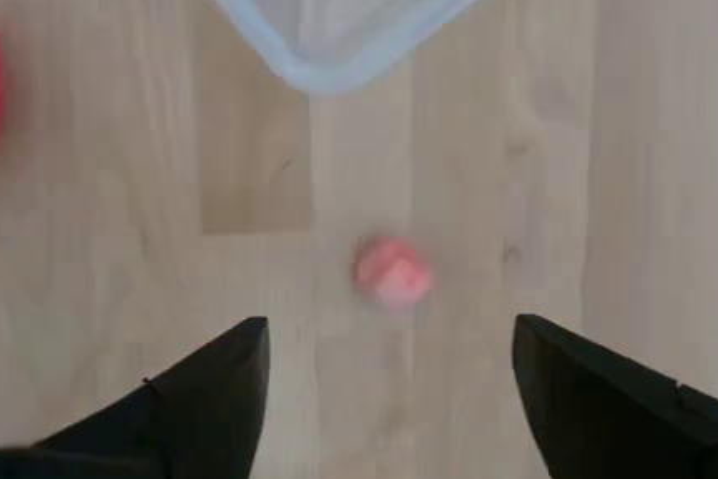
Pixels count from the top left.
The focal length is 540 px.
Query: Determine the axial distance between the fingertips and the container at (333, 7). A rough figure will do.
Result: Around 15 centimeters forward.
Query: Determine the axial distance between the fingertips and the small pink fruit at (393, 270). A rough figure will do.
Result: Around 12 centimeters forward.
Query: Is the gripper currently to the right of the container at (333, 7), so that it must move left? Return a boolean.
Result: true
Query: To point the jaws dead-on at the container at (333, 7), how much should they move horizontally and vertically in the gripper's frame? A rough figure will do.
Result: Shift 1 centimeter left and 7 centimeters up.
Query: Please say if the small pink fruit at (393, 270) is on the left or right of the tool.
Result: Right, that's it.
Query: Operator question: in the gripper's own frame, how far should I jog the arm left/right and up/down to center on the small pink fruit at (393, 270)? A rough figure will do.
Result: Move 1 centimeter right and 4 centimeters down.
